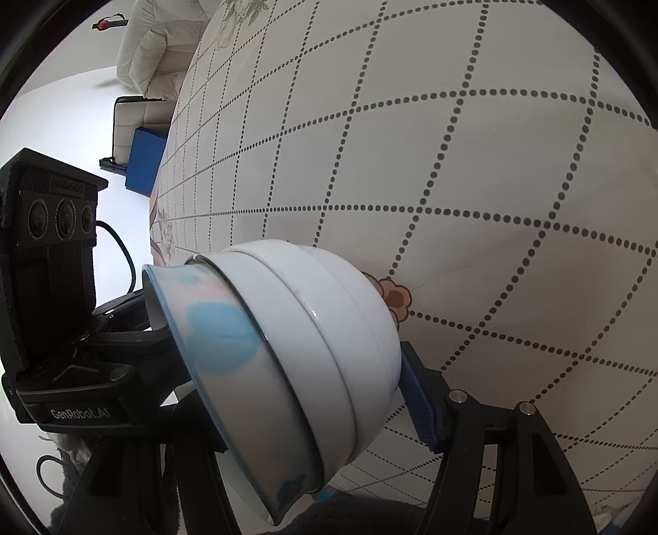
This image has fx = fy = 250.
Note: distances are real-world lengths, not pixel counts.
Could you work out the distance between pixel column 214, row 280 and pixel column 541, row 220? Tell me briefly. Looks like 0.122 metres.
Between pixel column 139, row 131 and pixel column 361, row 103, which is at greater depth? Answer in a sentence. My answer is pixel column 139, row 131.
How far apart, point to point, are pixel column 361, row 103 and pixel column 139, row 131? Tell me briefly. Best guess: 1.112 metres.
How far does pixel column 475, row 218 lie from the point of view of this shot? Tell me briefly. Depth: 0.093 metres.
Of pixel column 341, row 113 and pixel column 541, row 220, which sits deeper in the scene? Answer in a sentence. I think pixel column 341, row 113.
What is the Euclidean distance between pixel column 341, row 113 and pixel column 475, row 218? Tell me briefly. About 0.089 metres, straight-line.
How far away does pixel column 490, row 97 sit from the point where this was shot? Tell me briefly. Approximately 0.067 metres.
